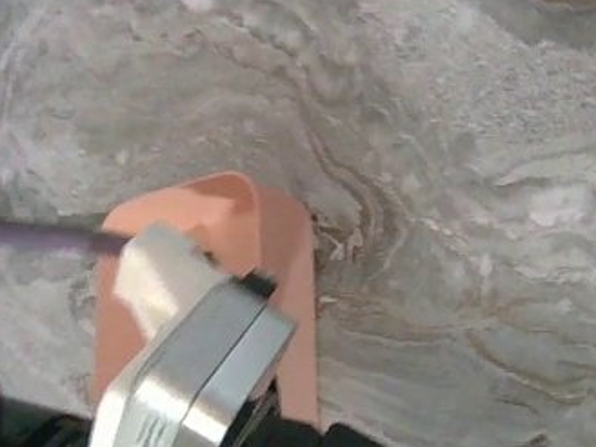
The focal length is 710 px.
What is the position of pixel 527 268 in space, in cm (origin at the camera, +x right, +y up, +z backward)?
(8.8, -1.7, -26.7)

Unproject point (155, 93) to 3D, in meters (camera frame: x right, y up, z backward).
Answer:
(-0.091, 0.083, -0.461)

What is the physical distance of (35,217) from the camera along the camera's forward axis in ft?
1.825

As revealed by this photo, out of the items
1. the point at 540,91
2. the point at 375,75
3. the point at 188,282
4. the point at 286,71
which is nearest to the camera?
the point at 188,282

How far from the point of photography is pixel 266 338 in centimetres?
16.5

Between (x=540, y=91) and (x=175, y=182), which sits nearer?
(x=540, y=91)

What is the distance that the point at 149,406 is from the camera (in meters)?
0.150

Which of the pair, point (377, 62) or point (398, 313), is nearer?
point (398, 313)

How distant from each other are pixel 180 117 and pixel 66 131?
0.143 meters

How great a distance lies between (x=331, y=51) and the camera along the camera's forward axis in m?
0.357

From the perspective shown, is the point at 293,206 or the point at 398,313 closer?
the point at 398,313

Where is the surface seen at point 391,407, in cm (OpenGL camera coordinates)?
(4.0, -8.0, -30.2)

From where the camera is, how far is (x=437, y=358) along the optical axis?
29.0 cm

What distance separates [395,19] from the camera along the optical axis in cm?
33.0

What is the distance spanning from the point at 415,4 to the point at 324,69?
5.8 cm

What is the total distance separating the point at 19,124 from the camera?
1.965 ft

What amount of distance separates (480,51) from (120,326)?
0.238 meters

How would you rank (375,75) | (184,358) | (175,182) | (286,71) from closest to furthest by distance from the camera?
(184,358)
(375,75)
(286,71)
(175,182)

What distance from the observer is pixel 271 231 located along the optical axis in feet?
1.037

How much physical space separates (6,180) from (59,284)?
137 mm

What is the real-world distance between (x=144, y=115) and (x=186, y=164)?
0.203ft

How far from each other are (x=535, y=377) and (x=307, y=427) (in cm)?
9.5

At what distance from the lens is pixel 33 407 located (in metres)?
0.250
